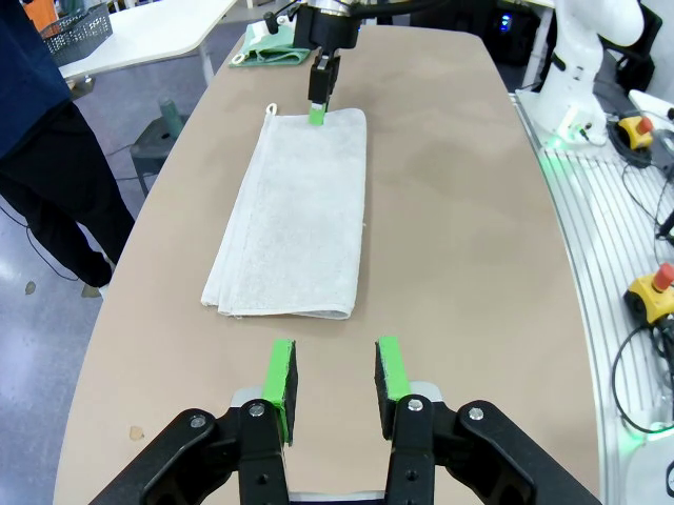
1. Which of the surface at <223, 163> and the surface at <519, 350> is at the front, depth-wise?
the surface at <519, 350>
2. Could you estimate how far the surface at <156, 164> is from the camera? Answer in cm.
roughly 132.5 cm
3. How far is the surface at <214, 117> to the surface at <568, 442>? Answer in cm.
roughly 71.4 cm
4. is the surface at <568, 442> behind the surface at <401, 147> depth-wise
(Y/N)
N
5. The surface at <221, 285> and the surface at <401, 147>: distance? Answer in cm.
roughly 33.1 cm
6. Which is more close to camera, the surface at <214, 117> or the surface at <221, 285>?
the surface at <221, 285>
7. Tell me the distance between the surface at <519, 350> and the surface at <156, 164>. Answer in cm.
roughly 137.8 cm
